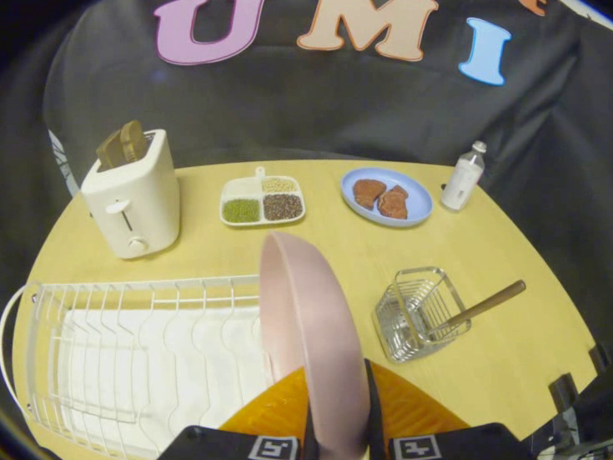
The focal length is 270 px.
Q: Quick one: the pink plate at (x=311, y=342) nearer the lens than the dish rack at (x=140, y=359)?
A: yes
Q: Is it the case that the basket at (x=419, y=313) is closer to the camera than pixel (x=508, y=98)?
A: yes
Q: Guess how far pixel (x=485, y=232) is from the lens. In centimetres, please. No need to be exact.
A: 54 centimetres
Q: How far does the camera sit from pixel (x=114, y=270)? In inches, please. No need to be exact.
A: 15 inches
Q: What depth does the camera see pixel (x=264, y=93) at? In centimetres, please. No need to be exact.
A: 66 centimetres
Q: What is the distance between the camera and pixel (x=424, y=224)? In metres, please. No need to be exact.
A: 0.54 metres
